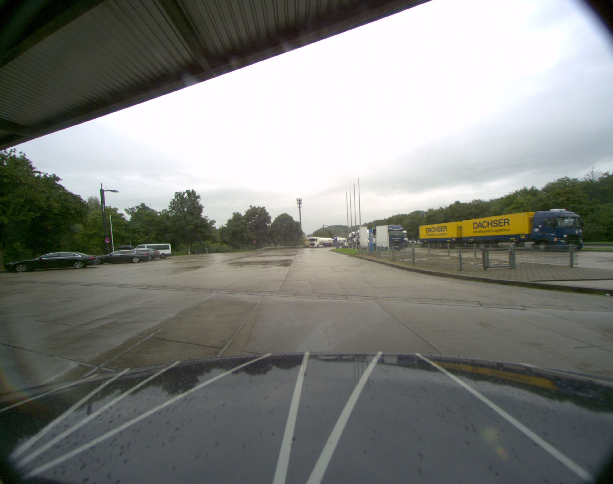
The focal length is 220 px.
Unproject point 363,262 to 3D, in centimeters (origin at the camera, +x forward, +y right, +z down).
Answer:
(1652, 427, 139)

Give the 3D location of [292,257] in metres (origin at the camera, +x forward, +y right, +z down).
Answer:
(23.69, -1.63, 1.46)

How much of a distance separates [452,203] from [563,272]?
55375 millimetres

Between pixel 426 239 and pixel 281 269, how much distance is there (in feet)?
104

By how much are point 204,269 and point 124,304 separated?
353 inches

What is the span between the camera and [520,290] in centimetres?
645

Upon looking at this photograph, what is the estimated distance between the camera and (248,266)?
51.2 ft

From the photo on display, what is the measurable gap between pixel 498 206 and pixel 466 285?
47.8 metres

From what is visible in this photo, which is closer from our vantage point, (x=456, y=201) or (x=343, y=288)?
(x=343, y=288)

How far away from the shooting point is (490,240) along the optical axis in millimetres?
25629

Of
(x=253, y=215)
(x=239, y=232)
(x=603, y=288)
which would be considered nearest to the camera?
(x=603, y=288)

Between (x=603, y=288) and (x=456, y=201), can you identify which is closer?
(x=603, y=288)

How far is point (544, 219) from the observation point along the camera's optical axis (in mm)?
20537

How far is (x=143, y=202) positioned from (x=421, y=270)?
3620 inches

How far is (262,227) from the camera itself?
6058 cm

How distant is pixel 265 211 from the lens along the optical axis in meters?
61.0

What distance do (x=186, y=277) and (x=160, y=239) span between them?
122 ft

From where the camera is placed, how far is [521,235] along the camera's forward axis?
22247mm

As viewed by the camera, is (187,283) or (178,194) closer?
(187,283)

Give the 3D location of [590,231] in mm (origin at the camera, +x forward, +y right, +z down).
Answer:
(29973, 39390, -1797)

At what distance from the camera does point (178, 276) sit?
461 inches

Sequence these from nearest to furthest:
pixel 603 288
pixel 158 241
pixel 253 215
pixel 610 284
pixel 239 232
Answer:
1. pixel 603 288
2. pixel 610 284
3. pixel 158 241
4. pixel 239 232
5. pixel 253 215

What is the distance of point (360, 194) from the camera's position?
2909 cm
